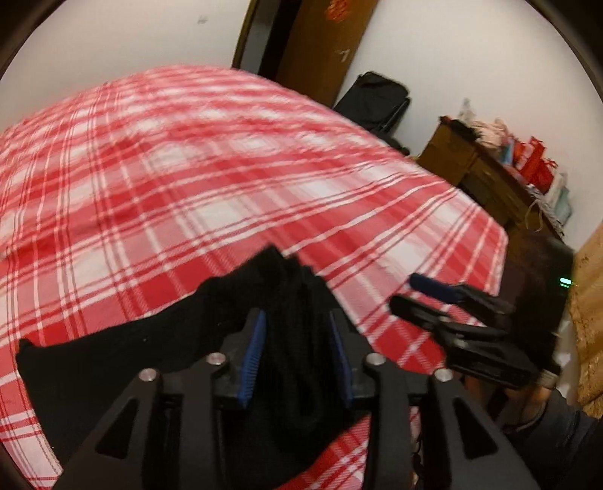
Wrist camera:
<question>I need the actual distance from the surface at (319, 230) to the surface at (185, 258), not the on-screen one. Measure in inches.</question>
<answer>~6.2 inches</answer>
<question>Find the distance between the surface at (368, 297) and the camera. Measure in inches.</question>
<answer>~9.2 inches</answer>
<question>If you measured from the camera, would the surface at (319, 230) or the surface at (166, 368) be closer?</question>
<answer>the surface at (166, 368)</answer>
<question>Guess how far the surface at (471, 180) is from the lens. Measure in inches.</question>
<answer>~43.8 inches</answer>
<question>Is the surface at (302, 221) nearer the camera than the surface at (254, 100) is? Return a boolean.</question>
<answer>true</answer>
